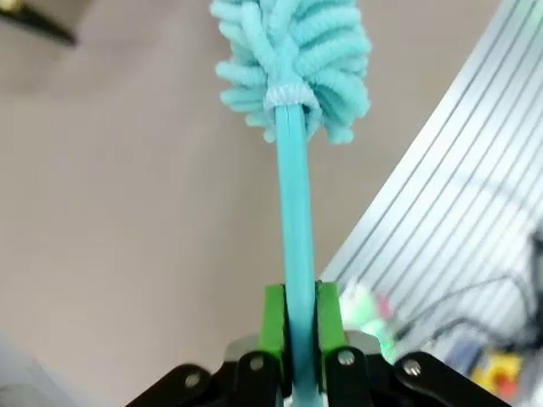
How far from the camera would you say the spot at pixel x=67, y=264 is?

Roughly 19.0 inches from the viewpoint.

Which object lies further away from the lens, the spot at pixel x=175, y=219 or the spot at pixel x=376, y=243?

The spot at pixel x=376, y=243, it's more distant.

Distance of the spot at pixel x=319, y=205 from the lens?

It's 18.9 inches away.

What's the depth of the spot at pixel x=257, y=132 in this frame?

Roughly 18.1 inches.

